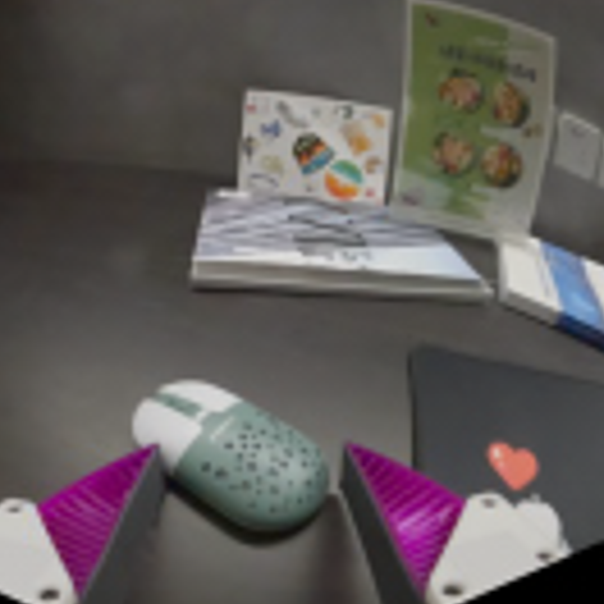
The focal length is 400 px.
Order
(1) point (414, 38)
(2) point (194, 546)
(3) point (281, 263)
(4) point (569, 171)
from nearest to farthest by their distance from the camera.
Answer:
1. (2) point (194, 546)
2. (3) point (281, 263)
3. (1) point (414, 38)
4. (4) point (569, 171)

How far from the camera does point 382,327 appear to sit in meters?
0.333

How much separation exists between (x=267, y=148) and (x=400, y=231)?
0.215m

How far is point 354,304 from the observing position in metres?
0.358

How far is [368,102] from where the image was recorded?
1.747 feet

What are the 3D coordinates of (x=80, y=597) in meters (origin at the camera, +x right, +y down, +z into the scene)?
(-0.044, 0.064, 0.057)

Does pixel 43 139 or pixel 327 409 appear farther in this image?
pixel 43 139

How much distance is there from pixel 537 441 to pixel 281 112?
49.9 centimetres

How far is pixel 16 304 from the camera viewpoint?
27.2 centimetres

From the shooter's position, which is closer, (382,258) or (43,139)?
(382,258)

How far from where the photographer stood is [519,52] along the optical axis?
38.1cm

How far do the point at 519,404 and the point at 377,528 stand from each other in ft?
0.713

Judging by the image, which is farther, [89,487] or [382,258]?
[382,258]

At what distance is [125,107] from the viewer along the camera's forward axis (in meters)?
0.579

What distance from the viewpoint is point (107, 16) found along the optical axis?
492mm

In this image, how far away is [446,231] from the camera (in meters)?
0.542

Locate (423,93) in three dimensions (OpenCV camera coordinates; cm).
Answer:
(16.4, -26.2, 44.6)

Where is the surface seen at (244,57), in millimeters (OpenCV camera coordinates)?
(-74, -369, 519)

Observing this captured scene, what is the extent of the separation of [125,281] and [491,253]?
18.25 inches

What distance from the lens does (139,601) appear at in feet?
0.406

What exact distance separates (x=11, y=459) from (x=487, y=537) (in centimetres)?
22.2

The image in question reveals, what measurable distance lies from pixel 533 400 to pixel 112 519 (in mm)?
300

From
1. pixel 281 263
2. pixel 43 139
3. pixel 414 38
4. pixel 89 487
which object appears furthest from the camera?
pixel 43 139
